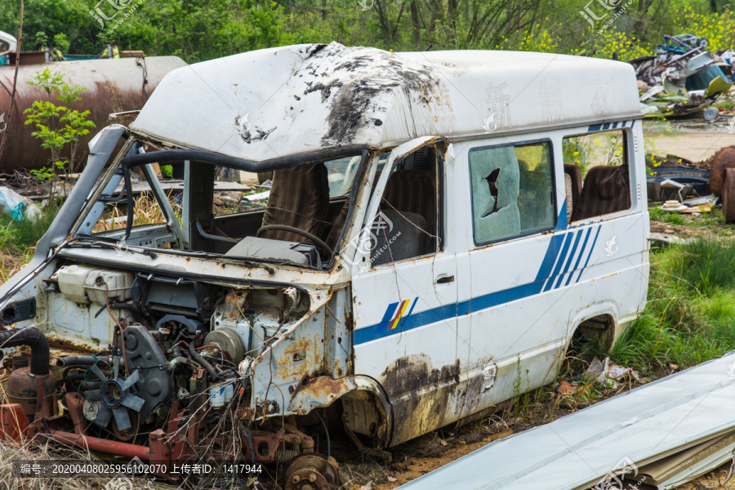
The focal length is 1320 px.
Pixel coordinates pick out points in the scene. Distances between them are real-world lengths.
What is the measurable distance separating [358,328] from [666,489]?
6.92 ft

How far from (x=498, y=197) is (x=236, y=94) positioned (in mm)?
1794

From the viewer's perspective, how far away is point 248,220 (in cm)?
1066

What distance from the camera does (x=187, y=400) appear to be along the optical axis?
6.67 m

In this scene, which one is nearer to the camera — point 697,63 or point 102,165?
point 102,165

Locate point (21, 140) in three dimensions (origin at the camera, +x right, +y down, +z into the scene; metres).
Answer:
(-4.91, -1.48, 18.72)

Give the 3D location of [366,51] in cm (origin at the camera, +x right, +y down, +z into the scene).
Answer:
(-1, -115, 784)

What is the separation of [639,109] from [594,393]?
2.26 metres

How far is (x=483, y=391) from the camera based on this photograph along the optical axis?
27.6 feet

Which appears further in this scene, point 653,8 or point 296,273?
point 653,8

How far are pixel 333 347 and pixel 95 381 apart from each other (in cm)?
126

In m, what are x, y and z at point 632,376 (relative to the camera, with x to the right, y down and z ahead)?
(2.15, 1.06, 10.71)

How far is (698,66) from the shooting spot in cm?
4128

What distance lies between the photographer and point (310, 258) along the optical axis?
22.6ft

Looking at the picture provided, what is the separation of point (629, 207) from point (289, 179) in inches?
120

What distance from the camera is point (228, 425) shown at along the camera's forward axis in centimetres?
663

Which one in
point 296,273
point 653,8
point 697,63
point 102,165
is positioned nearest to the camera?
point 296,273

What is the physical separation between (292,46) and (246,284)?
6.29 ft

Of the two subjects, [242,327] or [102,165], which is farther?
[102,165]

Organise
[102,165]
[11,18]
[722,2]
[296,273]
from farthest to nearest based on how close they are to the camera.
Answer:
[722,2] → [11,18] → [102,165] → [296,273]

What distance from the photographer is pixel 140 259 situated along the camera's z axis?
24.2 ft

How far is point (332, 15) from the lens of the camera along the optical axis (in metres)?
35.6

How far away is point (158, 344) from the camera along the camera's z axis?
22.6 feet
